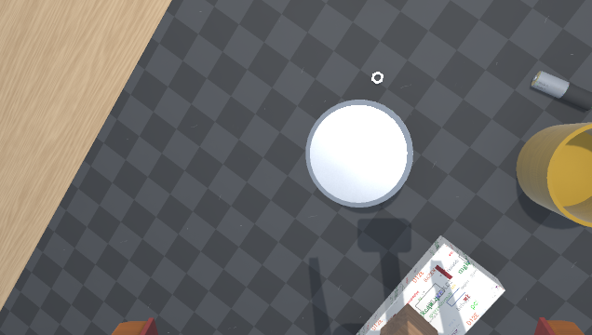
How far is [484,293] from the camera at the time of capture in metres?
0.325

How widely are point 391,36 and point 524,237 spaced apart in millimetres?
219

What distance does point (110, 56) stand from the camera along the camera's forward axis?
4.885 feet

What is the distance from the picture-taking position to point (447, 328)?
33.5cm

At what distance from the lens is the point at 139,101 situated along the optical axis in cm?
43.1

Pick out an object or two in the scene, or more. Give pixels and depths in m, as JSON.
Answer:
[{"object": "box", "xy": [438, 301], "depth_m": 0.335}, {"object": "battery", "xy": [564, 90], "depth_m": 0.313}, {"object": "nut", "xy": [376, 73], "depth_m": 0.361}, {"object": "can", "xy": [359, 154], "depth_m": 0.266}]

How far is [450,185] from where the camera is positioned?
355 mm

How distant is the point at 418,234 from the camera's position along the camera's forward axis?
1.201 feet

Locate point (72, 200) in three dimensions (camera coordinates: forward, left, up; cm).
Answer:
(46.3, 24.6, -3.8)

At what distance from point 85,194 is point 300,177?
24.5 centimetres

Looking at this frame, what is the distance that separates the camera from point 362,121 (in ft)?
0.866

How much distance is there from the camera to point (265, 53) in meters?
0.392

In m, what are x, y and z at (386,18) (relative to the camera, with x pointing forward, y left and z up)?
(0.360, -0.083, 0.135)
